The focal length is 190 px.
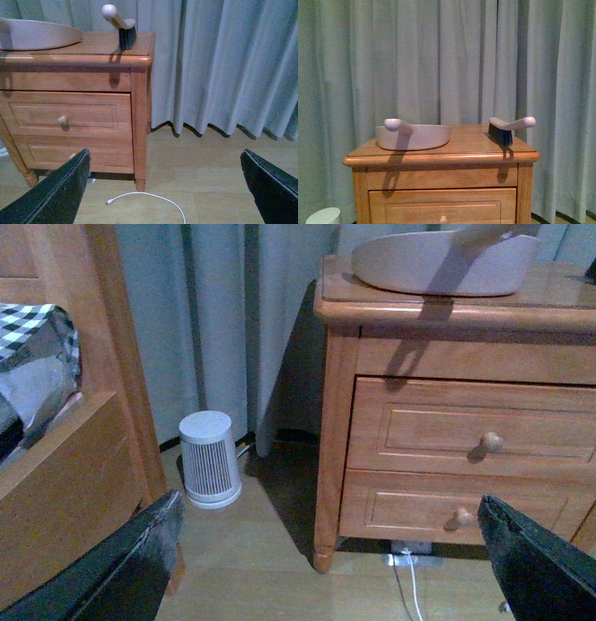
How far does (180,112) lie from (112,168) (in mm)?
428

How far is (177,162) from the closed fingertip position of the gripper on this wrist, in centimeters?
76.2

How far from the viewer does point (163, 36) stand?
2.344 ft

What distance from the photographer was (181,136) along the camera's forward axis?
99.7cm

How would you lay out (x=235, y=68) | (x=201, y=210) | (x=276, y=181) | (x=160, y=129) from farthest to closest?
(x=160, y=129) → (x=235, y=68) → (x=201, y=210) → (x=276, y=181)

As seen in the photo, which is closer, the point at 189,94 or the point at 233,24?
the point at 233,24

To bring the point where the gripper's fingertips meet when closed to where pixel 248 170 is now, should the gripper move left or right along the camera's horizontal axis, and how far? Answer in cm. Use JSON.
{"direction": "right", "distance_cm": 4.3}

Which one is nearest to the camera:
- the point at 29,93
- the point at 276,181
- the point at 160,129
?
the point at 276,181

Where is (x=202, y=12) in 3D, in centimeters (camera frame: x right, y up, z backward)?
(19.7, 37.0, -67.3)

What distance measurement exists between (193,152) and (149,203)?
0.353 m

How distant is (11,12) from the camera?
687mm

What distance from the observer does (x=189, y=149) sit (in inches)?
35.73

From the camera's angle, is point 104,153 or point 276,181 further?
point 104,153

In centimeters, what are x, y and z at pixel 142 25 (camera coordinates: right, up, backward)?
(-2.2, 33.3, -69.1)

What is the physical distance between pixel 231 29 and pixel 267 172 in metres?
0.741

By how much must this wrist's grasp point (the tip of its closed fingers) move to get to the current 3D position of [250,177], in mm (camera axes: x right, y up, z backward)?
(43, -9, 8)

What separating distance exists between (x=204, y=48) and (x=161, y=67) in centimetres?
18.5

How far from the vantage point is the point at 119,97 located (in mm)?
462

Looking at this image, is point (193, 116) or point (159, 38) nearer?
point (159, 38)

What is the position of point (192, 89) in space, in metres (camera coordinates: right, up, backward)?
(0.199, 0.111, -0.849)

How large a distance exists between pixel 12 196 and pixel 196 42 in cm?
89.7

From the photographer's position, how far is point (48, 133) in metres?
0.527

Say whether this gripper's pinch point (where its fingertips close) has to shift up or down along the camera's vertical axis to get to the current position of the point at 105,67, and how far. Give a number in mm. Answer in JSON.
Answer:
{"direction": "up", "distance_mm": 128}

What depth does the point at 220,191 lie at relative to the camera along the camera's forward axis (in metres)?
0.702

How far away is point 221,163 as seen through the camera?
83.0cm

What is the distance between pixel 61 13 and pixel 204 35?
0.542 meters

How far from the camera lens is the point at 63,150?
22.06 inches
